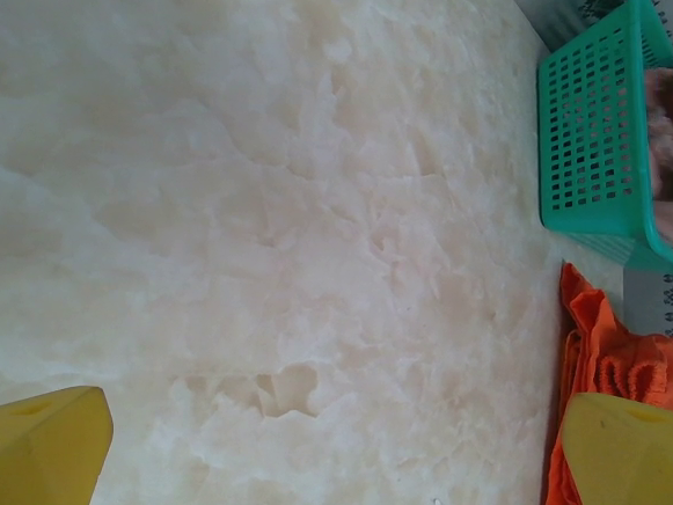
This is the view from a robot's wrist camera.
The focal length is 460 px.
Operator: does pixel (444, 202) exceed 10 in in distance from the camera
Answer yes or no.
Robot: Yes
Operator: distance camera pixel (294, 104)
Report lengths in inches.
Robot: 10.0
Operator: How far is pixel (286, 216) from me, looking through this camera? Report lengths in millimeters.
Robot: 243
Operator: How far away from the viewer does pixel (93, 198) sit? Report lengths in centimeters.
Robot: 17.7
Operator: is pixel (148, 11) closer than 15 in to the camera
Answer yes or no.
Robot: Yes
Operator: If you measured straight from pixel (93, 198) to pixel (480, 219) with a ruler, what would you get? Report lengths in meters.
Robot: 0.302
